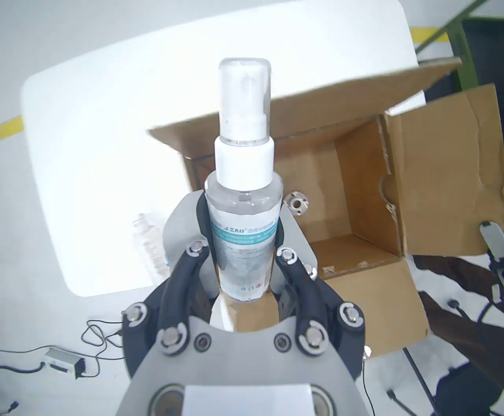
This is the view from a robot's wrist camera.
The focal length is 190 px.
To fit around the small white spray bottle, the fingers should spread 42 mm.
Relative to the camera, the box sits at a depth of 257 mm.
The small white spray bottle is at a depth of 94 mm.
